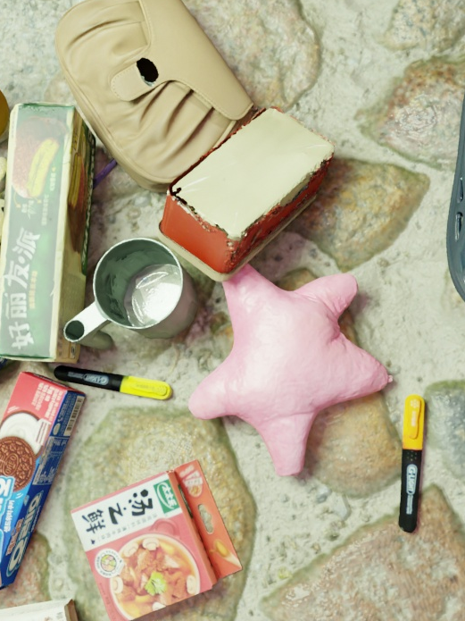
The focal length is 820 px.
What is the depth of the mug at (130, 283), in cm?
78.2
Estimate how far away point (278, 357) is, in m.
0.716
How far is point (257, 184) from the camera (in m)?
0.708
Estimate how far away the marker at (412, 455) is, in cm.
74.1
